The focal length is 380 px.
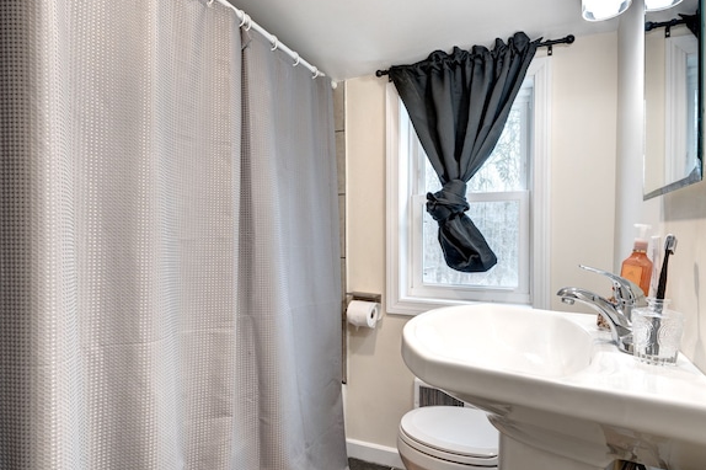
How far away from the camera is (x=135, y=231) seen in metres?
0.95

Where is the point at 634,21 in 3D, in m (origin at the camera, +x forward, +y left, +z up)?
(1.24, -0.92, 0.70)

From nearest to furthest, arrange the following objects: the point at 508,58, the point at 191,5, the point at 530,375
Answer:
the point at 530,375, the point at 191,5, the point at 508,58

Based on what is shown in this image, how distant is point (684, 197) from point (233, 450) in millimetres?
1421

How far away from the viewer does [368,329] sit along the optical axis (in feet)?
6.48

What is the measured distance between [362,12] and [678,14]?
3.50 ft

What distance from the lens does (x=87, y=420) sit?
857 mm

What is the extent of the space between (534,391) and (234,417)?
38.9 inches

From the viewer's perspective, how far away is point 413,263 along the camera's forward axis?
6.45ft

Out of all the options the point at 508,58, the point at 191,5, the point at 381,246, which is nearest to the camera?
the point at 191,5

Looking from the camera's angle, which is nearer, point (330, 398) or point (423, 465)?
point (423, 465)

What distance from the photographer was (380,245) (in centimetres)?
195

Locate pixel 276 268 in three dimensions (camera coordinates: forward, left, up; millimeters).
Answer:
(1415, 288, -128)

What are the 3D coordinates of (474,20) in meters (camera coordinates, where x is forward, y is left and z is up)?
(1.56, -0.49, 0.87)

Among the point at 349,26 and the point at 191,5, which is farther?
the point at 349,26

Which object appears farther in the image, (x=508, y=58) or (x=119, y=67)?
(x=508, y=58)

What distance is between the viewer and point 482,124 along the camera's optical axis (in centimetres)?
168

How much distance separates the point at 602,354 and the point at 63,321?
1.08 metres

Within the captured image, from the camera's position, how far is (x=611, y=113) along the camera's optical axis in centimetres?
153

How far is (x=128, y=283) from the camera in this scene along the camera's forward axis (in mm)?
933

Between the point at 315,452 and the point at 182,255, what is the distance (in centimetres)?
111

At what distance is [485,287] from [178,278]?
1.38m

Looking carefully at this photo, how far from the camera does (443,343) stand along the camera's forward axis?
39.7 inches
